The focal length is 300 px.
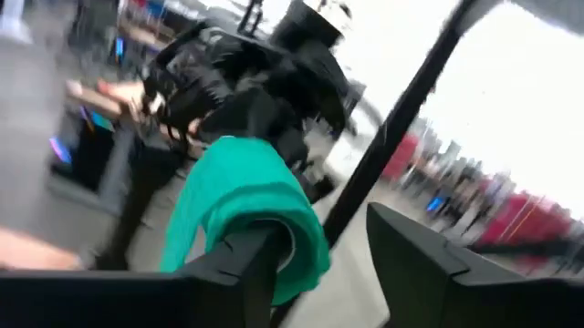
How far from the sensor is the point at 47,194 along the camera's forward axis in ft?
6.391

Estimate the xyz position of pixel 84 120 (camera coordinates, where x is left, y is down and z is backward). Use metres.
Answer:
(1.391, -0.304, -1.942)

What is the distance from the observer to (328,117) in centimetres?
25.5

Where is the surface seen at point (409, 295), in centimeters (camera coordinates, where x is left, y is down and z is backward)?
(-2.8, 3.2, -7.3)

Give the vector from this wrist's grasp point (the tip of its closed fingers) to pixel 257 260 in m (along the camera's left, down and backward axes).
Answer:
(0.018, 0.002, 0.042)

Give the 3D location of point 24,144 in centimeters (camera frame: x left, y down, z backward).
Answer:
(210.5, -17.2, -228.1)

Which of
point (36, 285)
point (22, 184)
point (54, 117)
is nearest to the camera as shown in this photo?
point (36, 285)

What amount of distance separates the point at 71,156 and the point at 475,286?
8.307ft

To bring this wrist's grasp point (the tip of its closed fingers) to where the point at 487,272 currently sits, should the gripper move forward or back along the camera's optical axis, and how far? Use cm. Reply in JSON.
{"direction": "back", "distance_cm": 5.1}

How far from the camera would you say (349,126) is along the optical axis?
0.259 m

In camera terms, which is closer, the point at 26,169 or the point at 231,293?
the point at 231,293

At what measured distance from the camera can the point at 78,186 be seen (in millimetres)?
2077

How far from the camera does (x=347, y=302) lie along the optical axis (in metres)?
2.633

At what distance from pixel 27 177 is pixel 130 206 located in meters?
2.137

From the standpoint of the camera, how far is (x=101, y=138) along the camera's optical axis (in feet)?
6.396

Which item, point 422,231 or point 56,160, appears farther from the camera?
point 56,160

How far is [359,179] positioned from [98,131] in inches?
79.74

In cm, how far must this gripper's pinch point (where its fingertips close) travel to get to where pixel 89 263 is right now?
66.2

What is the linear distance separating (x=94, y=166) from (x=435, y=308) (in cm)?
240.5

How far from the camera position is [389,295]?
83 millimetres

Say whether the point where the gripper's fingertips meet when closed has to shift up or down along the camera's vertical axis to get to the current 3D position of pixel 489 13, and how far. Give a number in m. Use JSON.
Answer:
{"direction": "up", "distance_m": 0.242}

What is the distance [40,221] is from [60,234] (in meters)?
0.149

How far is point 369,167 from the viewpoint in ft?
1.672

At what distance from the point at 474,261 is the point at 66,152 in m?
2.554

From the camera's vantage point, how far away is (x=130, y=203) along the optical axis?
0.504 meters

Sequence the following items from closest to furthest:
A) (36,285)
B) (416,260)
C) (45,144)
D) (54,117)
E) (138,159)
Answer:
(36,285), (416,260), (138,159), (45,144), (54,117)

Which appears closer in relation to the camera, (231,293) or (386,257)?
(231,293)
